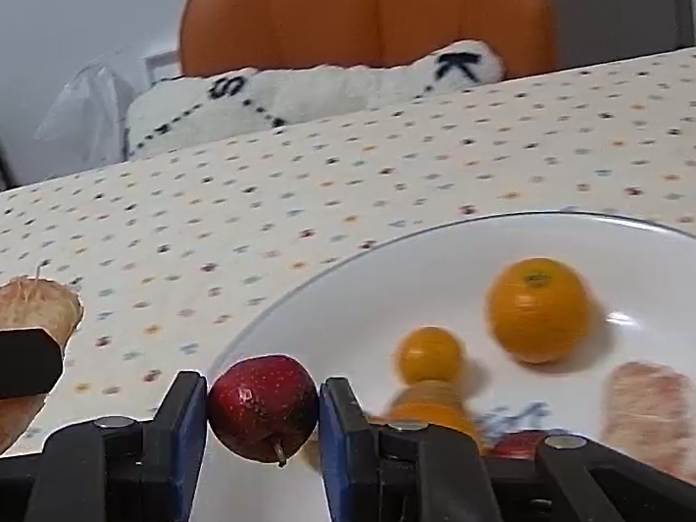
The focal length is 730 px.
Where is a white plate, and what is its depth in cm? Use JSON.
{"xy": [684, 305], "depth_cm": 22.7}
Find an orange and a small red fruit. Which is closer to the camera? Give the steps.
Orange: pixel (537, 305), depth ~ 24.0 cm
Small red fruit: pixel (265, 398), depth ~ 12.8 cm
Comparison: 12.8 < 24.0
Answer: small red fruit
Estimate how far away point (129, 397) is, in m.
0.315
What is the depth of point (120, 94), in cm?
168.6
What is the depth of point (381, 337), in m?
0.278
